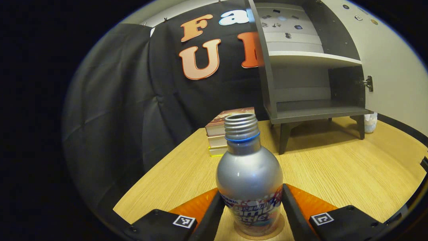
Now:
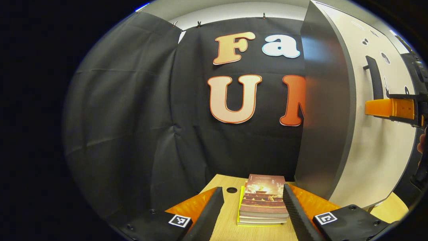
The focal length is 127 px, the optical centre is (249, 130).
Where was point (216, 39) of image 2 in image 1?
[182, 25]
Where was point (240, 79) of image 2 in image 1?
[204, 45]
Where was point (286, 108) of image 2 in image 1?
[245, 55]
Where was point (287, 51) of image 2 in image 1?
[240, 19]
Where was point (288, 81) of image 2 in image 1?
[242, 37]
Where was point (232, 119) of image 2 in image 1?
[203, 75]
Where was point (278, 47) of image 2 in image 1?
[232, 18]
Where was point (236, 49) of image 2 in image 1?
[198, 28]
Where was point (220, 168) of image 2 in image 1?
[199, 120]
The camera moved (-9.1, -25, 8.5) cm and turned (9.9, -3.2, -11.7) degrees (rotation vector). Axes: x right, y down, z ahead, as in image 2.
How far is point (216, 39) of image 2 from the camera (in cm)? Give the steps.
In image 1: (182, 25)
Lens distortion: too large to triangulate
Estimated depth ≈ 65.1 cm
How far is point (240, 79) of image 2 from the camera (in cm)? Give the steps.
In image 1: (204, 45)
Lens distortion: too large to triangulate
Estimated depth ≈ 67.1 cm
